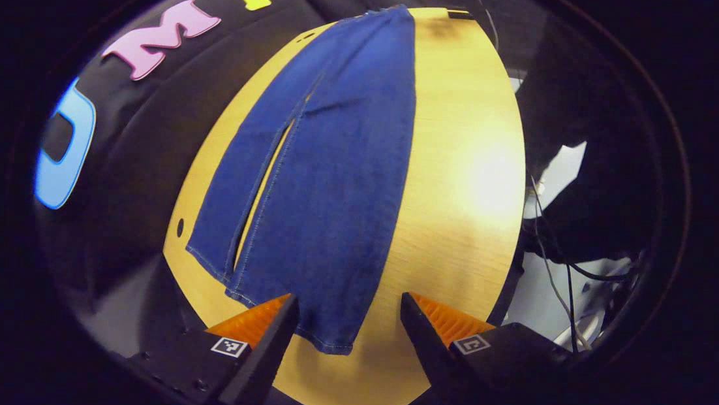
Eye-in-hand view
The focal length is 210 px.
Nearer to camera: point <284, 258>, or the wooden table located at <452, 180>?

The wooden table located at <452, 180> is the nearer one.

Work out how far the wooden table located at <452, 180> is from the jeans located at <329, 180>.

My estimate is 4.7in.

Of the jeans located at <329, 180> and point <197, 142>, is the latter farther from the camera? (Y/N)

Y

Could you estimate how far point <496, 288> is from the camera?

Approximately 4.8in.

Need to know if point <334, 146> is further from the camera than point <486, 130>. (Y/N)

Y

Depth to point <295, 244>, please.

It's roughly 7.9in from the lens.

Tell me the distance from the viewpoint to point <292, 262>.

That's 7.7in.

